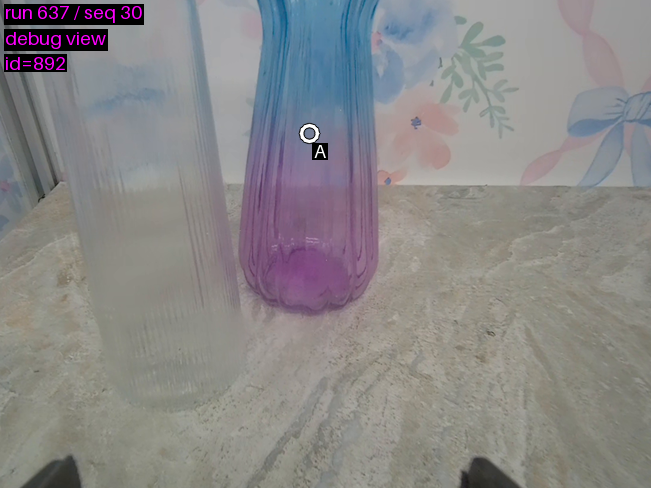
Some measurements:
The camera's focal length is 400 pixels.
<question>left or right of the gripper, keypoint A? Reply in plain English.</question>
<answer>Measured against the claw, keypoint A lies right.</answer>
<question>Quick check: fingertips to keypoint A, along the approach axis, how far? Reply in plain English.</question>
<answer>The approach depth from the fingertips to keypoint A is about 7.1in.</answer>
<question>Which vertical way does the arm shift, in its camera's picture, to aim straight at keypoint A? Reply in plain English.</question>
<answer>Pointing the TCP at keypoint A means moving it in the image up.</answer>
